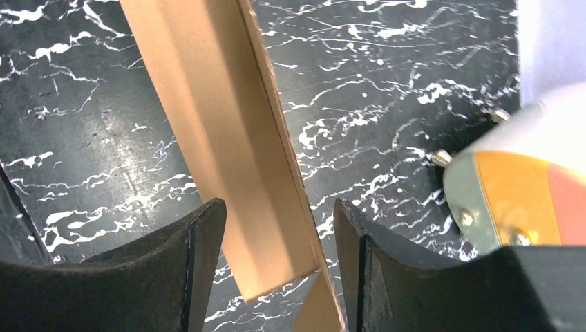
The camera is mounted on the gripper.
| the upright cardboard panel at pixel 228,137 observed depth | 179 mm. |
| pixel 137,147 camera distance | 330 mm. |
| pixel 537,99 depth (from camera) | 404 mm. |
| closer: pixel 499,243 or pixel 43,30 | Pixel 43,30. |
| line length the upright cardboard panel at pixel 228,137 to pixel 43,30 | 256 mm. |
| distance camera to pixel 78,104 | 305 mm. |
